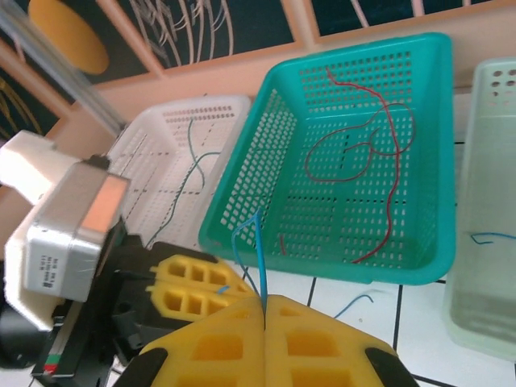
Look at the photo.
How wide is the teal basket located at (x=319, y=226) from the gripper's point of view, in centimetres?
About 25.9 cm across.
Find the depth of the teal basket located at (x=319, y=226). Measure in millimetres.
I'd estimate 438 mm.
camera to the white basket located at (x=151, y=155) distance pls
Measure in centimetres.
Around 64.0 cm.
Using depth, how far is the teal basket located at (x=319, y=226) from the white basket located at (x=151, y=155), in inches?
Just about 15.0 in.
